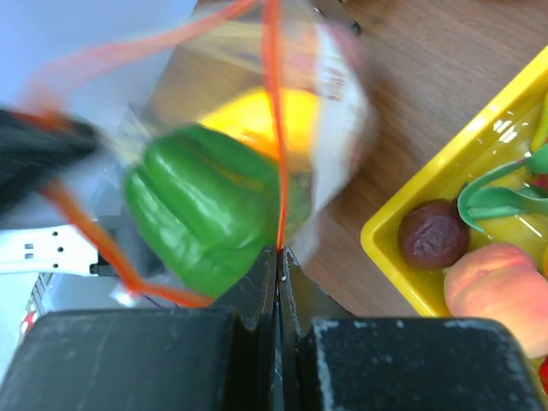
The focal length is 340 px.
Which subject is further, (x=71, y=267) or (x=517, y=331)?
(x=71, y=267)

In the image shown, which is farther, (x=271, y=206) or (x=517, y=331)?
(x=517, y=331)

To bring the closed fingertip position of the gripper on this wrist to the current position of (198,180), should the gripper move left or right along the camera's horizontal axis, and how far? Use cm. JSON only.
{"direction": "left", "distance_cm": 3.8}

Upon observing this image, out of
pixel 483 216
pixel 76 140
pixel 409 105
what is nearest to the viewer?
pixel 76 140

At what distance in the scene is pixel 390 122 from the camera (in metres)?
0.345

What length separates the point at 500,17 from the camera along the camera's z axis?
29.1 centimetres

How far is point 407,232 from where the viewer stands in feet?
0.923

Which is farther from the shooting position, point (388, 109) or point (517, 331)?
point (388, 109)

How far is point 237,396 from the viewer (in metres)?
0.046

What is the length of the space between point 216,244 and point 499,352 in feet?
0.447

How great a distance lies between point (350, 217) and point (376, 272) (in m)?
0.064

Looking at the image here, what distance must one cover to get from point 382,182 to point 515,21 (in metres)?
0.176

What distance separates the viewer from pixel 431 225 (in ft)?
0.879

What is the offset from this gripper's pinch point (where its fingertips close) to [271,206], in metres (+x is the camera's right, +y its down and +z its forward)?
(-0.003, -0.020, 0.012)

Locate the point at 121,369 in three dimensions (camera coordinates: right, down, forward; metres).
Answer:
(-0.014, 0.014, 0.030)

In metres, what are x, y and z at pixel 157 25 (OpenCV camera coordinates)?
(-0.195, -0.295, 0.529)

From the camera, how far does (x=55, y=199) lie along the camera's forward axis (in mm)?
159

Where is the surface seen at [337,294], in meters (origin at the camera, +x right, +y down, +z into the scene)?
(0.064, 0.093, 0.376)

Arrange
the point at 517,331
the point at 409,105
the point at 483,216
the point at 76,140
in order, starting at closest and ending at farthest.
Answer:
1. the point at 76,140
2. the point at 517,331
3. the point at 483,216
4. the point at 409,105

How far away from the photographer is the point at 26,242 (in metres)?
0.349

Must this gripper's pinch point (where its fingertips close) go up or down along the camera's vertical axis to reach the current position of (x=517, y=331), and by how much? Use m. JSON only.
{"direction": "down", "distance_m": 0.061}

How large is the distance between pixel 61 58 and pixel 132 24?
0.115 m

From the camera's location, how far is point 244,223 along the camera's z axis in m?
0.153

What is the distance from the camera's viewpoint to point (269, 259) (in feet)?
0.396

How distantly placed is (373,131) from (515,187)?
141 millimetres

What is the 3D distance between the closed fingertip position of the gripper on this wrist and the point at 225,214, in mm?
29
